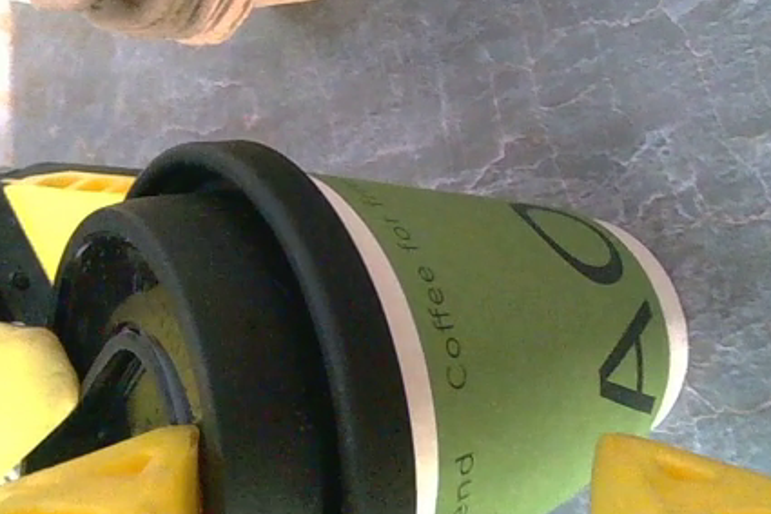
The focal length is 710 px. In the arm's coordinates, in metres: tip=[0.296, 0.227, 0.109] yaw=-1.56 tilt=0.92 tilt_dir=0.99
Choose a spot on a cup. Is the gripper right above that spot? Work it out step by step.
Cup: pixel (530, 353)
Where the gripper would land: (412, 468)
Error right in the image ≈ -0.003 m
Error up in the image ≈ 0.011 m
Image right, in the arm's axes = (cos(yaw), sin(yaw)) = (cos(-1.56), sin(-1.56)) = (0.011, -1.000)
Image up, in the arm's axes = (-sin(yaw), cos(yaw)) = (1.000, 0.011)
Move = error right × image right + error up × image up = -0.003 × (0.011, -1.000) + 0.011 × (1.000, 0.011) = (0.011, 0.003) m
New position = tip + move = (0.296, 0.227) + (0.011, 0.003) = (0.307, 0.230) m
Length of the move = √(0.011² + 0.003²) = 0.011 m
Lined up (within 0.02 m)? 0.011 < 0.02, so yes
